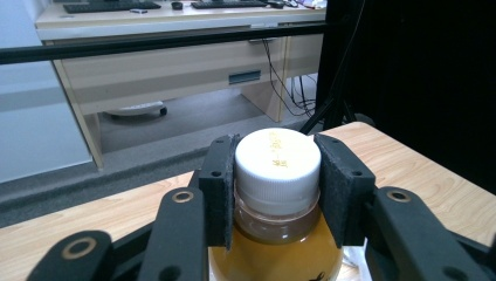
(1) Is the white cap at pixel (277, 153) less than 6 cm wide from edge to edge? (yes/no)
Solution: Yes
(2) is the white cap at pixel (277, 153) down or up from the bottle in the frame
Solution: Up
